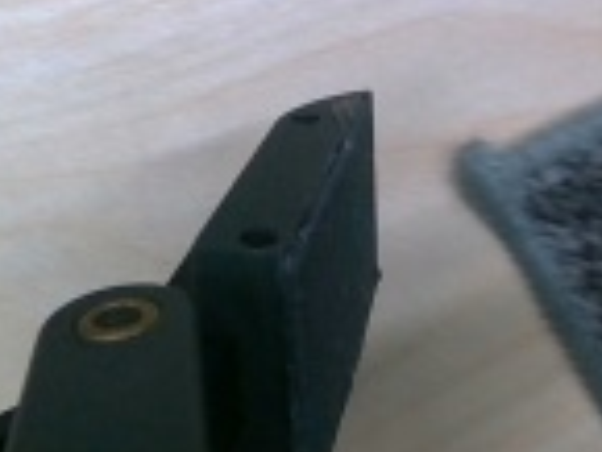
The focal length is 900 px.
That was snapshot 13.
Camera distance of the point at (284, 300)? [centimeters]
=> about 7.2 centimeters
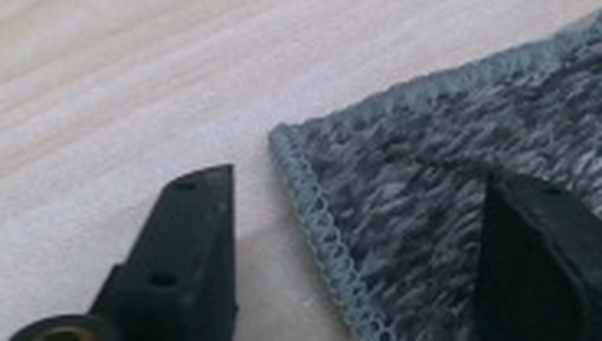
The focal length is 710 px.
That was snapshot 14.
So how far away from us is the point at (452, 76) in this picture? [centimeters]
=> about 12.6 centimeters
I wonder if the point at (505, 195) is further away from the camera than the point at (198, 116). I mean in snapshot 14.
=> no
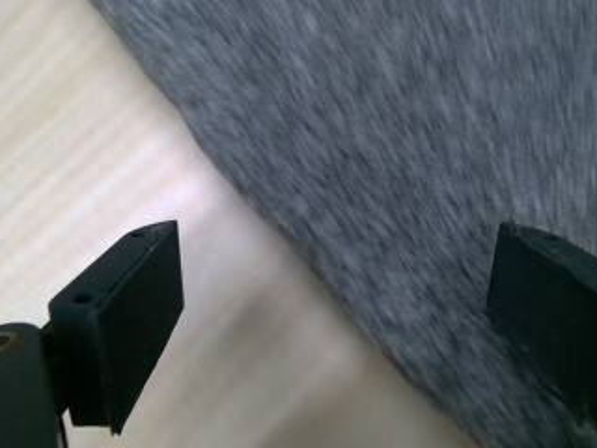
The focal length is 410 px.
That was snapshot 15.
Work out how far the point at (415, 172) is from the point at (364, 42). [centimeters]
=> about 4.9 centimeters
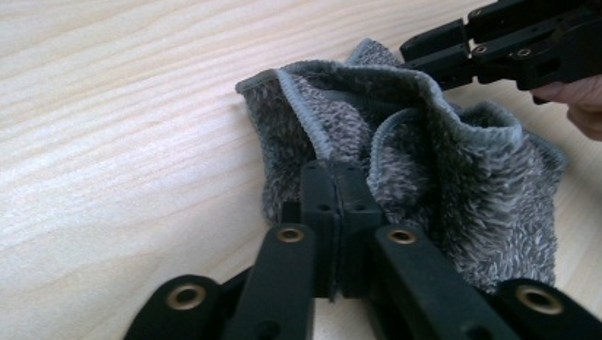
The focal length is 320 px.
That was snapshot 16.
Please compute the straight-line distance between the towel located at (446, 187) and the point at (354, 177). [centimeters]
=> about 3.9 centimeters
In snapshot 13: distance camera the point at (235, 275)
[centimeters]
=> about 7.3 centimeters
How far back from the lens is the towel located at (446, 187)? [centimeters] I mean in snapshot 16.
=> about 11.4 centimeters
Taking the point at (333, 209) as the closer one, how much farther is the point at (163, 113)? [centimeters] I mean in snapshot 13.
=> about 4.6 centimeters
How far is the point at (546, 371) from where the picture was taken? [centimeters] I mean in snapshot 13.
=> about 12.1 centimeters
